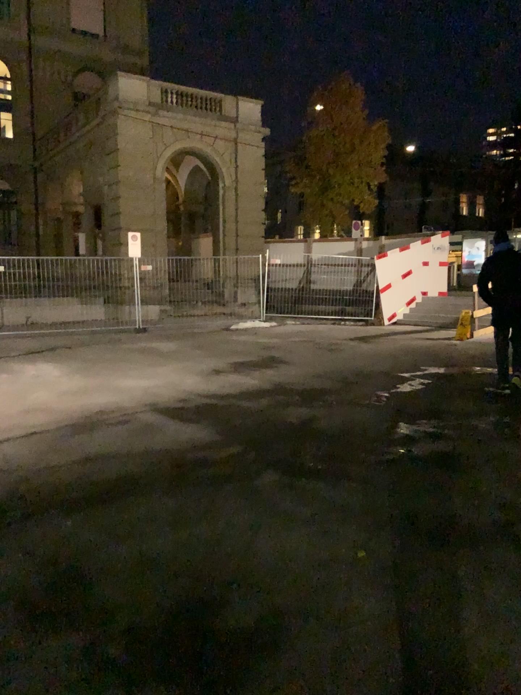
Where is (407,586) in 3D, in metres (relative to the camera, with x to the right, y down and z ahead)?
(0.66, 1.10, 2.58)

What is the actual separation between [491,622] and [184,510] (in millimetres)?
1800

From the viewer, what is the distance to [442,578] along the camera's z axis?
104 inches

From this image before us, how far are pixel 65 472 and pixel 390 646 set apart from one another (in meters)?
2.76

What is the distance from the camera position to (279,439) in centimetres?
481

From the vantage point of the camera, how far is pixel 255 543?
3.02m

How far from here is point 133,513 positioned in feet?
11.3

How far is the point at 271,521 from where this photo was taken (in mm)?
3281

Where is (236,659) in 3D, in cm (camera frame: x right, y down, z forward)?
(-9, 119, 215)

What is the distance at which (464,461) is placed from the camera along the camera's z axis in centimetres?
415

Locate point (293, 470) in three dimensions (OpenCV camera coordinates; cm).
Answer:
(24, 93, 413)

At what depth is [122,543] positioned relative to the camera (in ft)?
10.0

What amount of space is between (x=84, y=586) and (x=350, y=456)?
90.6 inches

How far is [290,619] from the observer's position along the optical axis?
2.37 m

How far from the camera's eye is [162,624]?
7.72 feet
